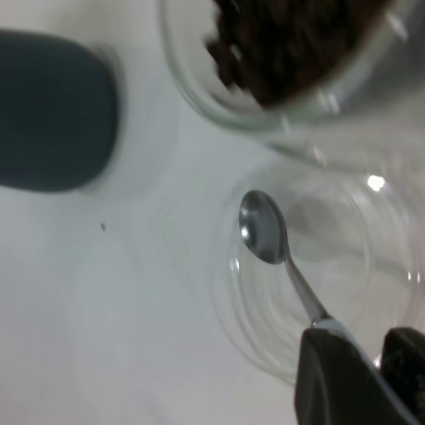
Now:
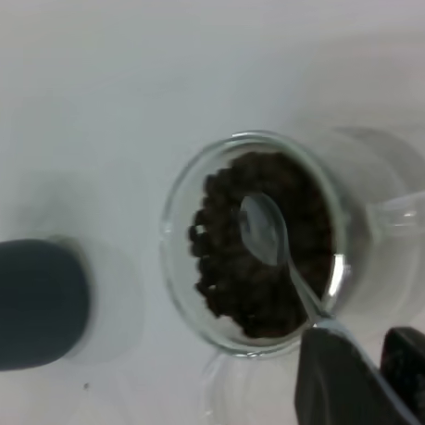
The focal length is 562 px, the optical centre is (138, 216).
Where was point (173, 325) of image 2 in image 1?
[205, 154]
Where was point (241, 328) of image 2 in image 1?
[255, 99]
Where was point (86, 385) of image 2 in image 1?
[103, 225]
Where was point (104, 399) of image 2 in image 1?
[118, 242]
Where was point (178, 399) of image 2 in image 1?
[195, 247]
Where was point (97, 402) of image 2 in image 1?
[111, 244]
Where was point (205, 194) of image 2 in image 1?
out of view
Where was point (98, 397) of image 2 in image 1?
[113, 239]
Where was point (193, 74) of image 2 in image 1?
out of view
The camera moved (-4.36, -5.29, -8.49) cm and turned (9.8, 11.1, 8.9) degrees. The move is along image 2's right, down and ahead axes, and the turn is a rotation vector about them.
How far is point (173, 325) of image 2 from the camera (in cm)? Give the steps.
Match in image 1: (205, 154)
Lens distortion: small
With the camera's turn undone = (205, 154) rotated by (-9.8, -11.1, -8.9) degrees = (93, 249)
Disparity in x = 93 - 173 = -80 px
Pixels from centre = 93 - 138 = -45 px
Depth = (focal length * move right - pixels from centre * move ahead) / disparity = (562 * (-4.36) - (-45) * (-8.49)) / (-80) = (-2450.32 - 382.05) / (-80) = -2832.37 / (-80) = 35.4 cm
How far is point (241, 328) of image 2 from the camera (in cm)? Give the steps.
Match in image 1: (255, 99)
Lens distortion: small
With the camera's turn undone = (255, 99) rotated by (-9.8, -11.1, -8.9) degrees = (132, 190)
Disparity in y = 190 - 328 = -138 px
Pixels from centre = 190 - 216 = -26 px
Depth = (focal length * move down - pixels from centre * move ahead) / disparity = (562 * (-5.29) - (-26) * (-8.49)) / (-138) = (-2972.98 - 220.74) / (-138) = -3193.72 / (-138) = 23.1 cm
